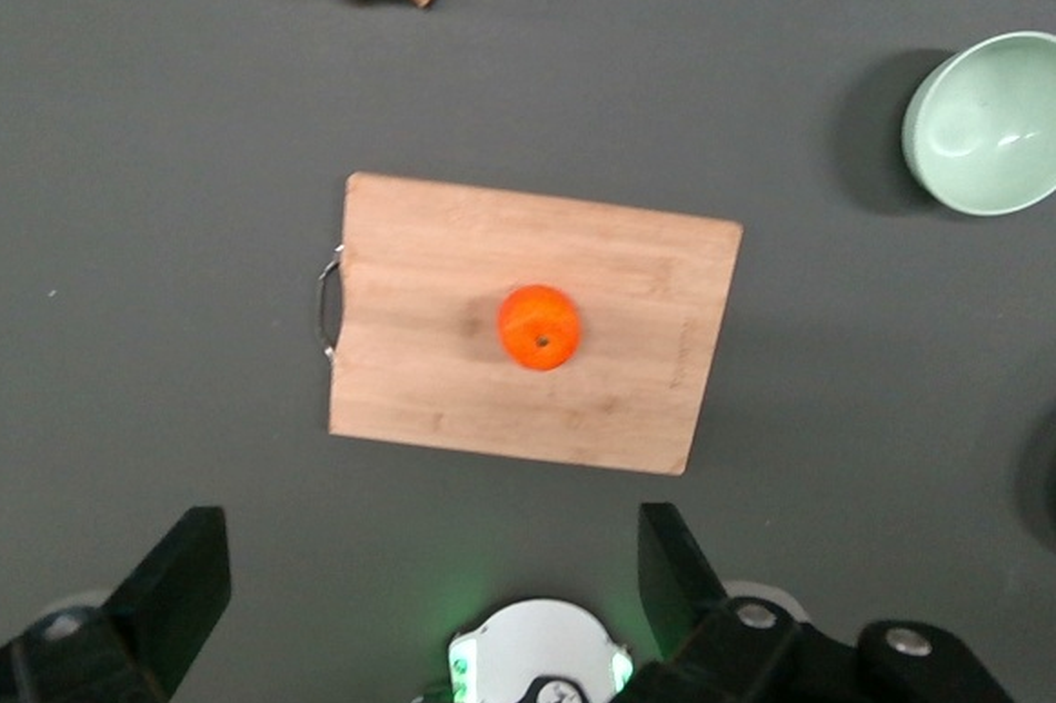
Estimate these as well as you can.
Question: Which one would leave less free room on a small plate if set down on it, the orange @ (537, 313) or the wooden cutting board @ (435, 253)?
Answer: the wooden cutting board

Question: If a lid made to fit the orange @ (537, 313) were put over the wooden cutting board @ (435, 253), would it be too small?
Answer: yes

